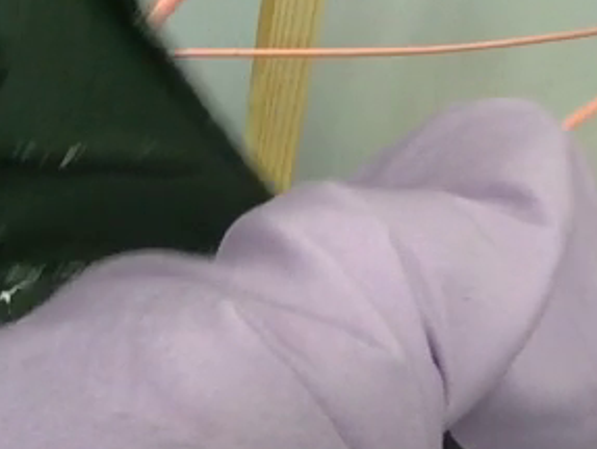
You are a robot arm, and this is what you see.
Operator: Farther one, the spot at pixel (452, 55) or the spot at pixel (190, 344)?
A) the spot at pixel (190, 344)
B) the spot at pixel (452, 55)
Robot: B
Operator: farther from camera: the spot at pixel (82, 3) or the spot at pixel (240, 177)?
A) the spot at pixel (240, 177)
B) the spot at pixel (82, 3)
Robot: A
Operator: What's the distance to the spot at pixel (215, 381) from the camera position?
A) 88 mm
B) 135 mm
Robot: A
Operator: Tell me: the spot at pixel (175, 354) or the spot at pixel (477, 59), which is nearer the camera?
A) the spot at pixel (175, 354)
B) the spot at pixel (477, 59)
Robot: A
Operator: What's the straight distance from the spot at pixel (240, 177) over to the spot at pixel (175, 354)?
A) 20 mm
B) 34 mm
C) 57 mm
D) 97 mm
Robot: D
